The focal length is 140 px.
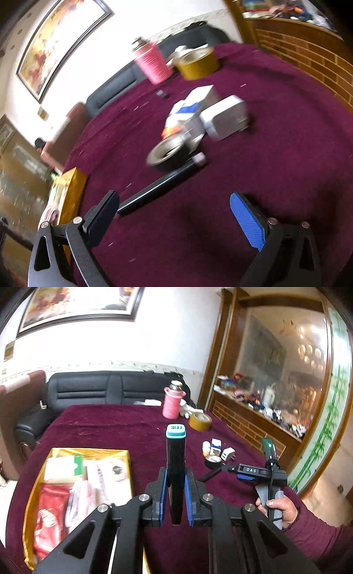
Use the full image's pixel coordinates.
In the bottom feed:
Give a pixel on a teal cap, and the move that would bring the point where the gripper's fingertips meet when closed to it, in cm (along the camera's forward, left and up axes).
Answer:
[176,431], offset (-3.7, -0.1, 3.7)

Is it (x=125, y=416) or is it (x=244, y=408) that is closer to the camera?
(x=125, y=416)

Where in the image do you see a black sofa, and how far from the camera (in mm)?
(88, 391), 1212 mm

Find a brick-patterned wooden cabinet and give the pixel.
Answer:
[243, 424]

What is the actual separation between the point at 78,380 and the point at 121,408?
101.8cm

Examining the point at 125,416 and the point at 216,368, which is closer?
the point at 125,416

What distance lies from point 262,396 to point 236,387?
0.350m

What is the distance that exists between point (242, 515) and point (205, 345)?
2.209 meters

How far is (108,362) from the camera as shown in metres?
1.365

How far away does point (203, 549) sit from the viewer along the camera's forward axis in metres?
0.191

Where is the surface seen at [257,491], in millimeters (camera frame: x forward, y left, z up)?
(259, -193, -132)

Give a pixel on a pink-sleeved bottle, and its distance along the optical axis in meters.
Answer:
(173, 402), 0.635 meters

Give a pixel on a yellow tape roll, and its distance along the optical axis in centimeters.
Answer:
(200, 420), 62.0 centimeters

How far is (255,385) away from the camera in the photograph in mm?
1224

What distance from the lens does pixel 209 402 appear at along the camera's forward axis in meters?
1.687

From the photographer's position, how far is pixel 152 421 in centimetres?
60.8

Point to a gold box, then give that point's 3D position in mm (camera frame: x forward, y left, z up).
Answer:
(88,451), at (303, 230, -43)

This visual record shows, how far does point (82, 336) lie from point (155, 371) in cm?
113.5

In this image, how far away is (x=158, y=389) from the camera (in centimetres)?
159.5

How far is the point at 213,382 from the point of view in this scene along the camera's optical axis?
1.588m

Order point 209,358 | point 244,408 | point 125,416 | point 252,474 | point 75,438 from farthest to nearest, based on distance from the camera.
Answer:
point 209,358
point 244,408
point 125,416
point 75,438
point 252,474

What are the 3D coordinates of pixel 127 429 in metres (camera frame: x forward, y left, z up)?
(0.508, 0.192, 0.022)

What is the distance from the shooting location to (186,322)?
1402 mm
